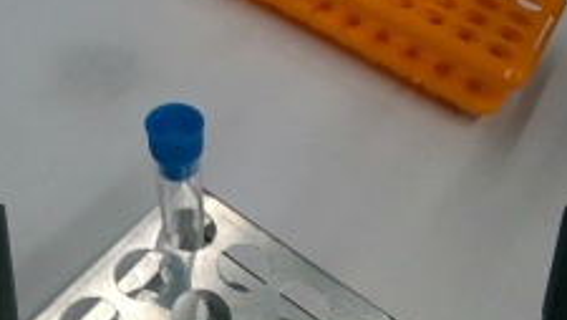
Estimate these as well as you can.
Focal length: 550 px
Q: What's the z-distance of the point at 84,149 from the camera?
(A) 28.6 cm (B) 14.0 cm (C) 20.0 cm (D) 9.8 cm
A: A
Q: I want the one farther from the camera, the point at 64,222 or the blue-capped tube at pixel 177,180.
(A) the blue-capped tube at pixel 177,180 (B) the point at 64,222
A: B
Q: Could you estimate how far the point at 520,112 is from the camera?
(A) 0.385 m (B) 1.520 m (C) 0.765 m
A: A
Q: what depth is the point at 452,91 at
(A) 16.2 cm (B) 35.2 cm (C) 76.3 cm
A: B
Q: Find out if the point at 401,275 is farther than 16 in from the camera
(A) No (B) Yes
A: A
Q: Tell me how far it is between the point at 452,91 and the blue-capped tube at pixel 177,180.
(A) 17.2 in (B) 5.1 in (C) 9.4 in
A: C
